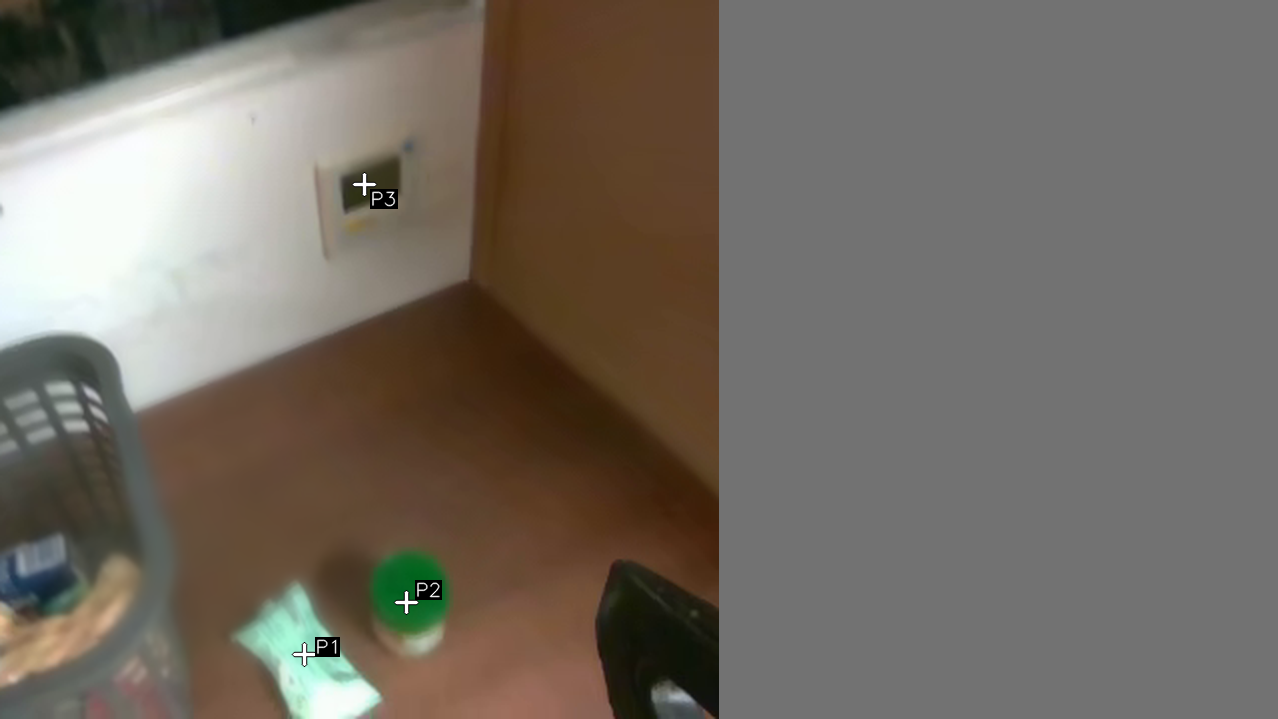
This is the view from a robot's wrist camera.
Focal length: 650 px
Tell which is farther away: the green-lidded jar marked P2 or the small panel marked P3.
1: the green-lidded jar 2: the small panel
2: the small panel
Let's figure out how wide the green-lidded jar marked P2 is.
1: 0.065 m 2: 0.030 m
1: 0.065 m
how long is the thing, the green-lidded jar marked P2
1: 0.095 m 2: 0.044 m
1: 0.095 m
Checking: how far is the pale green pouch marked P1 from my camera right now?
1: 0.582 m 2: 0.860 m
1: 0.582 m
